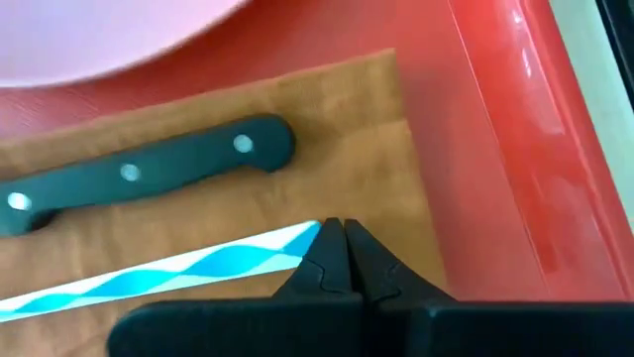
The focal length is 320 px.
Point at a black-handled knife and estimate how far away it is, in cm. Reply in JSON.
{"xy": [149, 171], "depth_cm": 10.9}
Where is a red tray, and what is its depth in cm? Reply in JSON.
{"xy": [495, 149], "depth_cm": 12.7}
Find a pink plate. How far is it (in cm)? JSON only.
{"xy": [99, 36], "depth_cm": 11.0}
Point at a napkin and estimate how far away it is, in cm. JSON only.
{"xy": [296, 178], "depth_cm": 11.7}
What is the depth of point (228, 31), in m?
0.127
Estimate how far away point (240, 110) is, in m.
0.116
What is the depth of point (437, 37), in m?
0.128
